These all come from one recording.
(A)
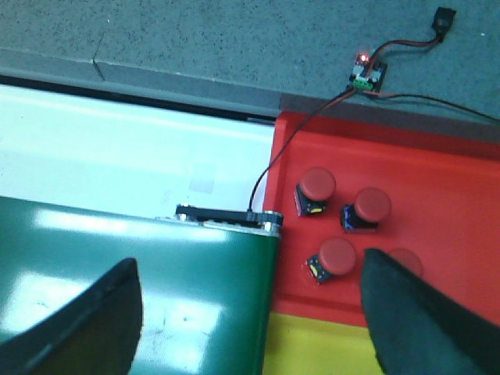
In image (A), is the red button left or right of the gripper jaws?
Right
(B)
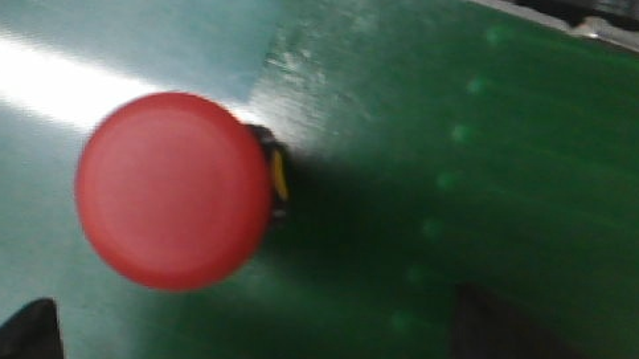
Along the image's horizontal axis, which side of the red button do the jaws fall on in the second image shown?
Right
